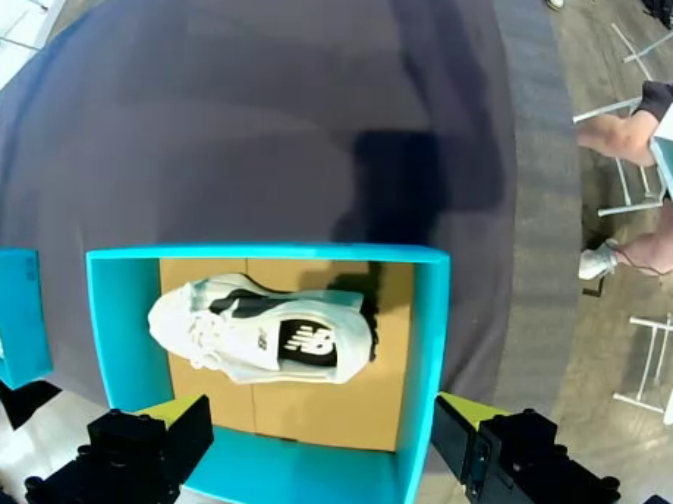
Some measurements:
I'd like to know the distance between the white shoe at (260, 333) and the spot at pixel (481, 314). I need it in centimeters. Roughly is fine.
27 centimeters or so.
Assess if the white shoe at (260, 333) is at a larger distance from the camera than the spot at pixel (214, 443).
no
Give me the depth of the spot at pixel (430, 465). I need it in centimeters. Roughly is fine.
37 centimeters or so.
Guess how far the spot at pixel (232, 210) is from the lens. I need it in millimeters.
Roughly 388 millimeters.
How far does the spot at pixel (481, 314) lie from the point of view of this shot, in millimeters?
The depth is 355 millimeters.
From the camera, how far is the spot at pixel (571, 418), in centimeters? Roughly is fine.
Approximately 101 centimeters.
